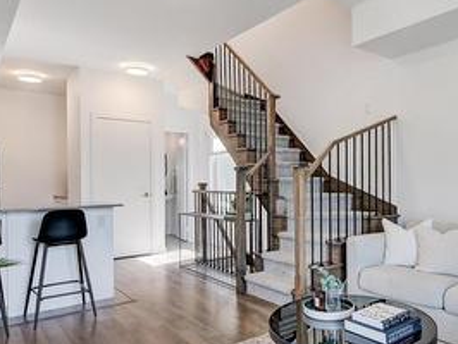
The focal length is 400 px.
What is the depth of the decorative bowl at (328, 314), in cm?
215.0
